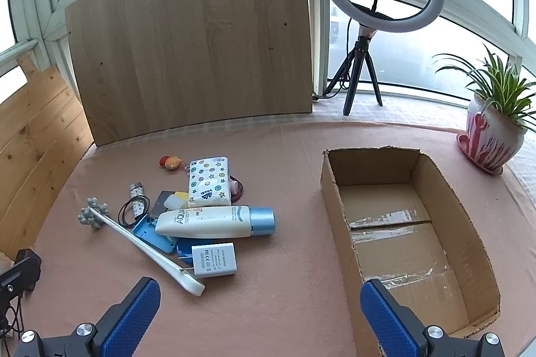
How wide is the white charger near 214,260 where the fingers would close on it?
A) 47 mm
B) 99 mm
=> A
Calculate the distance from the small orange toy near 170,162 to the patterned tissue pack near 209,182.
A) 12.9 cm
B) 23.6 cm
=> A
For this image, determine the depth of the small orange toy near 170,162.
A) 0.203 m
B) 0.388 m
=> B
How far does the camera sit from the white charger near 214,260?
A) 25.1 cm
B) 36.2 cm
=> A
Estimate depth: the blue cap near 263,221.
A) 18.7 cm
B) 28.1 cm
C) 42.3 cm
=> B
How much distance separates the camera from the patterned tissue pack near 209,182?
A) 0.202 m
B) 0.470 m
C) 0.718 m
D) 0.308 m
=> D
